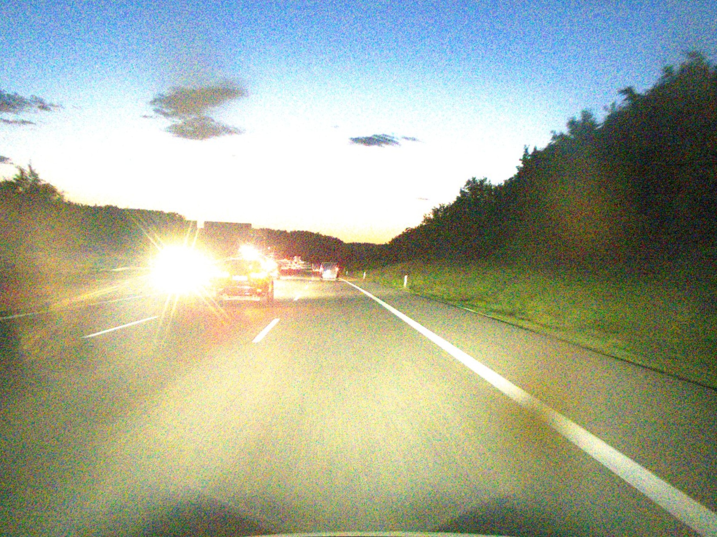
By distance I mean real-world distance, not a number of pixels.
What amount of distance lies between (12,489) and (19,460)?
0.68m

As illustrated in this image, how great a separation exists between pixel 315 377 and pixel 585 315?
1378cm

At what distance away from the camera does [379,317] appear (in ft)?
72.5

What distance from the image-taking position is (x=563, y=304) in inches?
1104

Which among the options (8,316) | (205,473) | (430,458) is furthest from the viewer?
(8,316)

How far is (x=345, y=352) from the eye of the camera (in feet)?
43.1

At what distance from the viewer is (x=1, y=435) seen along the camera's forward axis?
6389 millimetres

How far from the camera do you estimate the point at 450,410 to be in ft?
26.0

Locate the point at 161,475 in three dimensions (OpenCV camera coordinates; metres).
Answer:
(-1.44, 1.45, 5.31)

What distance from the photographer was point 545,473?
18.2 ft

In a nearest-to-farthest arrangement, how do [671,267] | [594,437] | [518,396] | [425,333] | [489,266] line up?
[594,437] < [518,396] < [425,333] < [671,267] < [489,266]

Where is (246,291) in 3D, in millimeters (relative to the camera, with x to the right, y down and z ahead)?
(-3755, 749, 24261)

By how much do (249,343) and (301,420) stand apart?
7.15 metres

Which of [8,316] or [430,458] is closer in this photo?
[430,458]

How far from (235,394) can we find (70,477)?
11.6ft

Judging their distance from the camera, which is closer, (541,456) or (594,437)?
(541,456)

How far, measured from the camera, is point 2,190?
78417 mm

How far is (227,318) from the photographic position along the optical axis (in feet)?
67.8

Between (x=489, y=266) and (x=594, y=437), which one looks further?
(x=489, y=266)

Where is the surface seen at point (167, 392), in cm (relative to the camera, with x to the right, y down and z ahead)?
(-230, 143, 869)

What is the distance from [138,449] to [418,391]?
3.98 m

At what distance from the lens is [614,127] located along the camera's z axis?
2495 inches

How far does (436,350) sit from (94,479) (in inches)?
360
